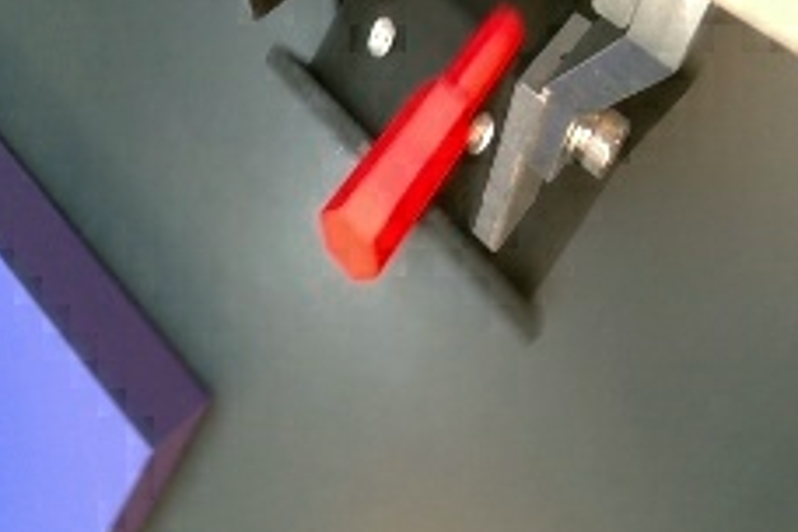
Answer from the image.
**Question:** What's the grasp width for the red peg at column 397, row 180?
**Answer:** Approx. 2.3 centimeters.

